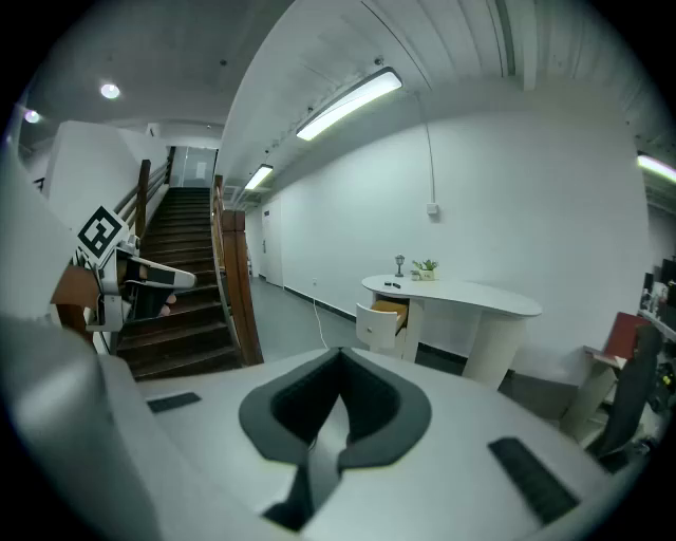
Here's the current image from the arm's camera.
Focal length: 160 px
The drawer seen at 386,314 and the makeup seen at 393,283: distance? around 13.3 inches
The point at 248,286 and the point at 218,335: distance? around 31.4 inches
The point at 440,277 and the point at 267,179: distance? around 161.6 inches
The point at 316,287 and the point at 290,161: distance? around 98.6 inches
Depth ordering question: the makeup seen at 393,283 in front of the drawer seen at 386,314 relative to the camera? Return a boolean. false
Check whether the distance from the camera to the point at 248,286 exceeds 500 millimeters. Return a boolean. true
